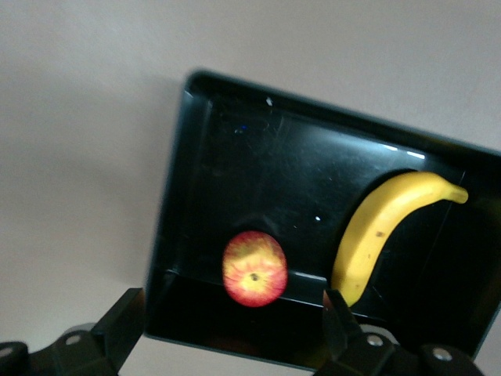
Operator: Sweeping the gripper from the image's left edge toward its right edge, which object does it meet first, the banana or the apple?
Robot: The apple.
Operator: If a zoomed-in crop is centered on the banana and I want it on the apple instead, which way do I slide the crop, left or right?
Robot: Left.
Operator: Sweeping a ruler's edge top-to-bottom across the picture, which object does it meet first, the banana or the apple?
Robot: The banana.
